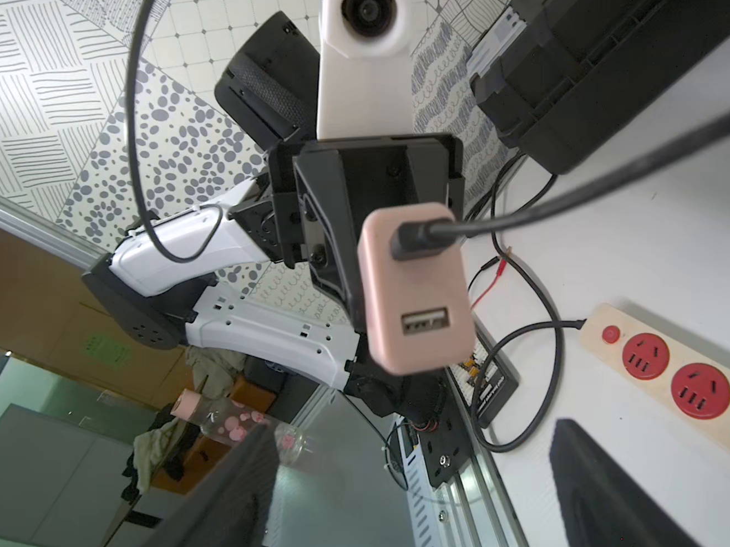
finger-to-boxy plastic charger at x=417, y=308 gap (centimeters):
3.2
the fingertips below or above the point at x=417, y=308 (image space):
below
